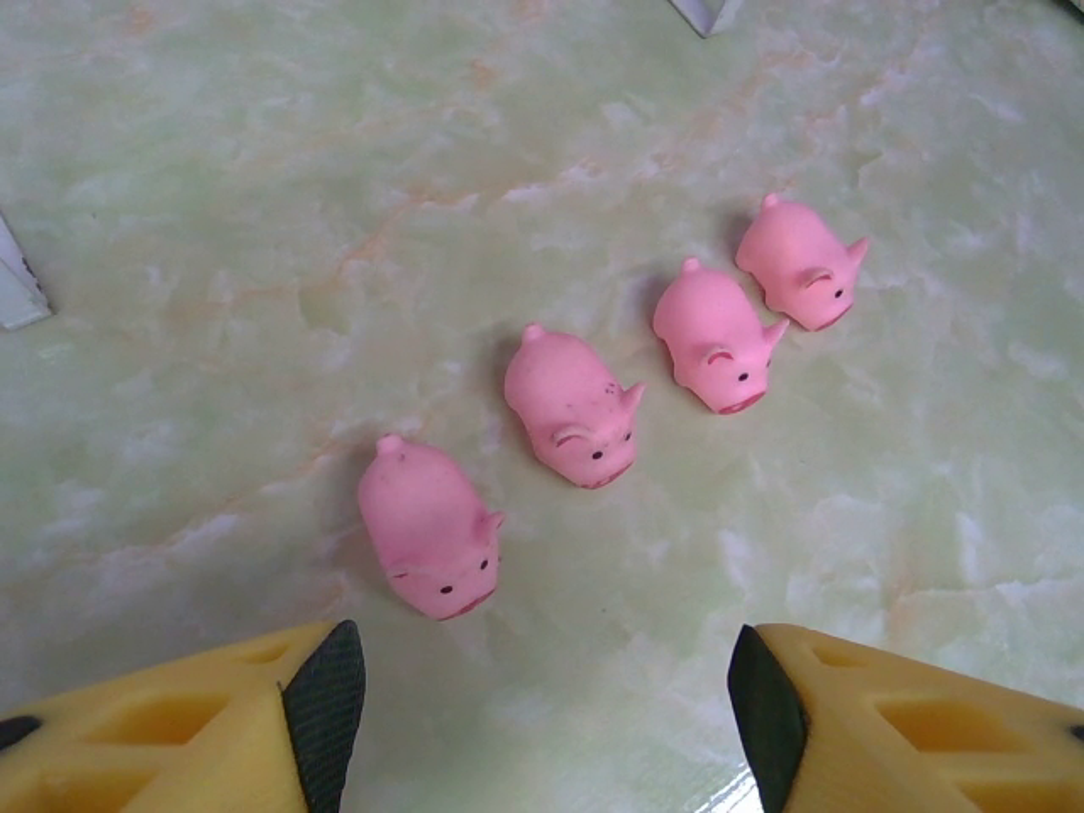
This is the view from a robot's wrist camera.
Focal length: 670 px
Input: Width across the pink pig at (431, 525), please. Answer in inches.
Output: In reality, the pink pig at (431, 525) is 1.2 inches wide.
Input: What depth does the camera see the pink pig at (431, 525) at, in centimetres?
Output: From the lens, the pink pig at (431, 525) is about 16.6 centimetres away.
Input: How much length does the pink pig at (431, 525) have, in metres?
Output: The estimate for the length of the pink pig at (431, 525) is 0.045 metres.
